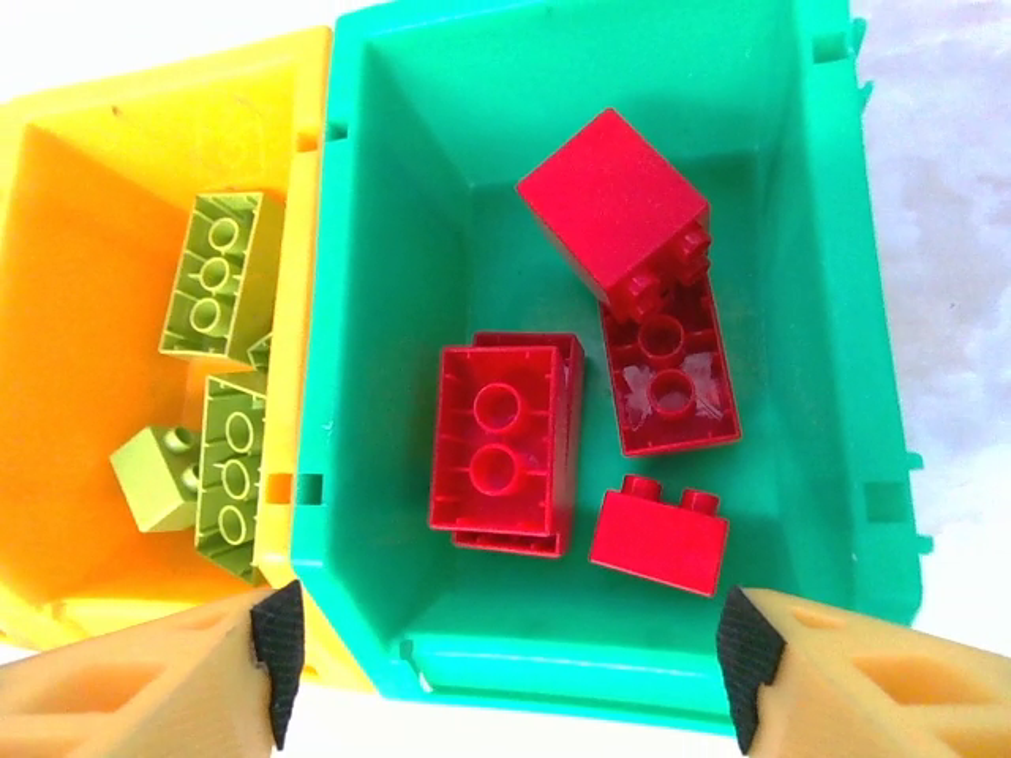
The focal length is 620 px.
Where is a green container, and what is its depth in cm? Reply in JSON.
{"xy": [395, 190], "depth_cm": 16.9}
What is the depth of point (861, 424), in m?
0.110
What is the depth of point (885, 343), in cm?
11.1
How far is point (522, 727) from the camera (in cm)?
19.1
